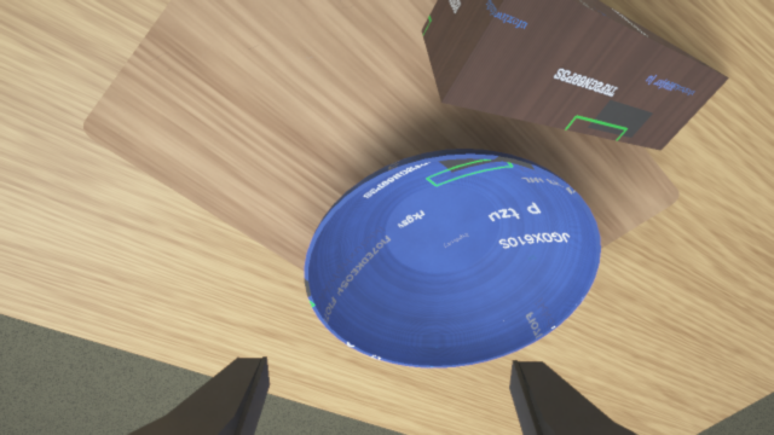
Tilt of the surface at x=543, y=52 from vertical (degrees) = 64
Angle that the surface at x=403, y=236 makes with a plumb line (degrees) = 90
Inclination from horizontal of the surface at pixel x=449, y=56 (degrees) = 90
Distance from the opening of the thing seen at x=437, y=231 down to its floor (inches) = 1.9
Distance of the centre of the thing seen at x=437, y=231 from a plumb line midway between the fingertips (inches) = 5.2
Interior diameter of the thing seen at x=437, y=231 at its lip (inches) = 7.2
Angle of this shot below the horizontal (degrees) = 51
